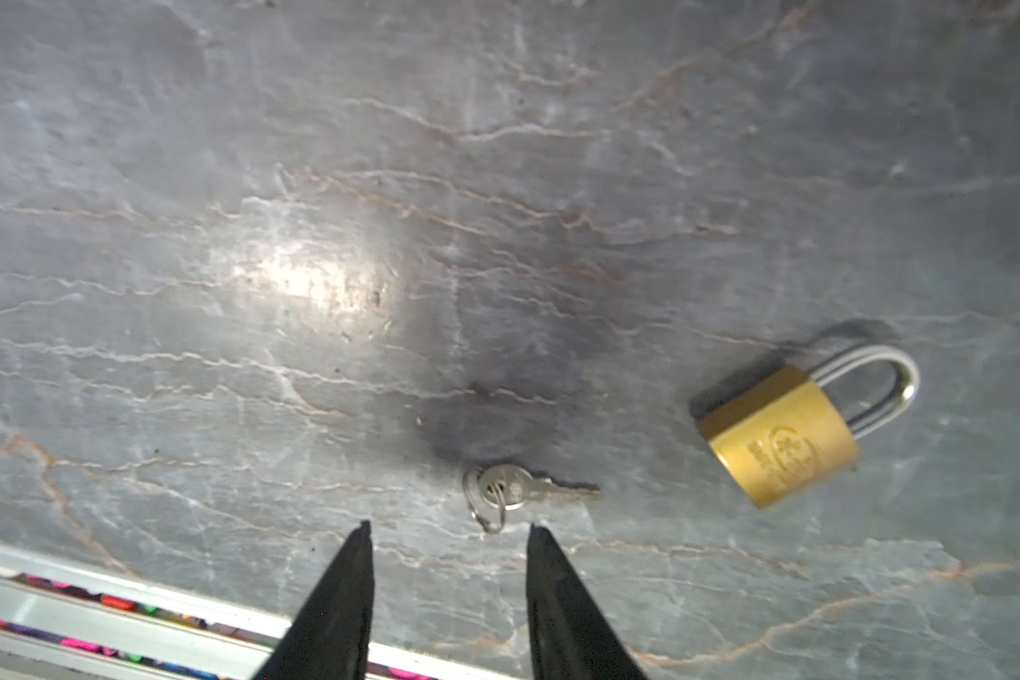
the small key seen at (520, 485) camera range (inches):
4.5
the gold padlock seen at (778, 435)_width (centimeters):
2.5
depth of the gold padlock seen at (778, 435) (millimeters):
91
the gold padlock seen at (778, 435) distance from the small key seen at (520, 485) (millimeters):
60
